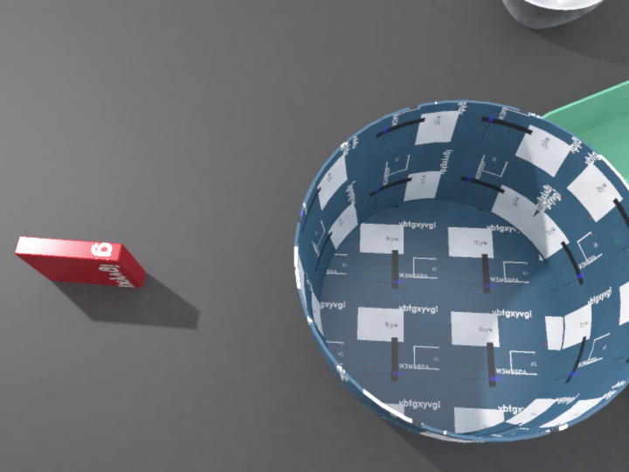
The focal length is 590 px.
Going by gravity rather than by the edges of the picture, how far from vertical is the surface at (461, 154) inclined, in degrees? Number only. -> 6
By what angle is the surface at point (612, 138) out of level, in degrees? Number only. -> 0
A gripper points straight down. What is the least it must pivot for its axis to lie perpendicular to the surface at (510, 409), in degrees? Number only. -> 0
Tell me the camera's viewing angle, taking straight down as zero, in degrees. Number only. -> 23
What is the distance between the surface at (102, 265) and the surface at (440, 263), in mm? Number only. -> 245
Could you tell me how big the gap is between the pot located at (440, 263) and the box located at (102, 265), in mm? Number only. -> 126
